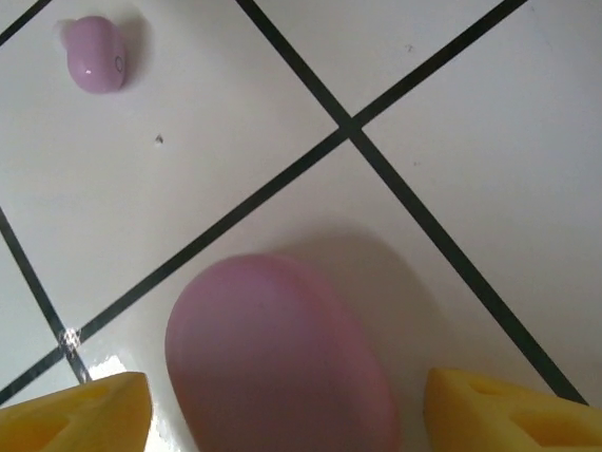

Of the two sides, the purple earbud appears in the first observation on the left.
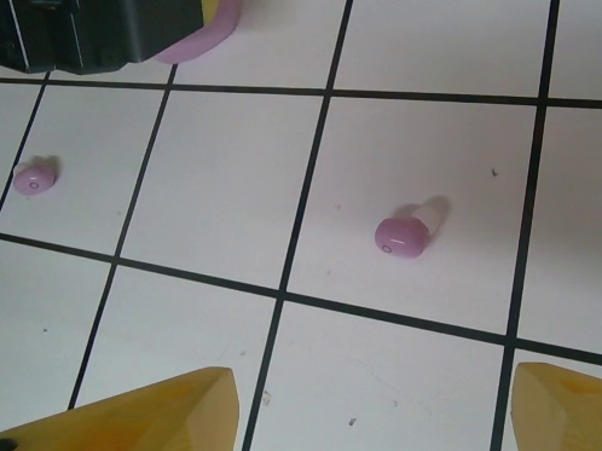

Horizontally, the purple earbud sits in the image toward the right.
